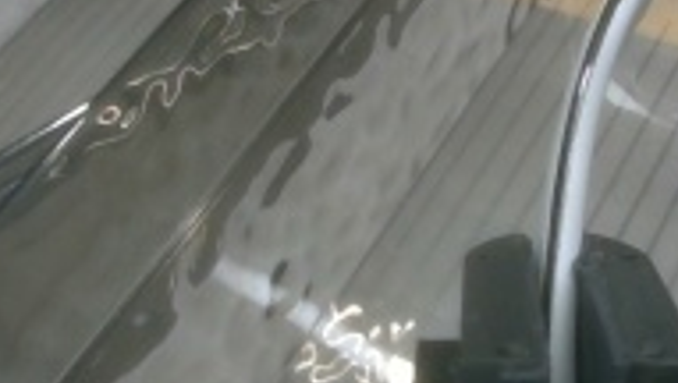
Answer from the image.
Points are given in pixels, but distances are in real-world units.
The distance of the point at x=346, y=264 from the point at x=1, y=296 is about 90 mm.
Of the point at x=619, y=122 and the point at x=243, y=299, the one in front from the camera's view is the point at x=243, y=299.
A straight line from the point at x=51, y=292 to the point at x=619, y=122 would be 175 mm long.
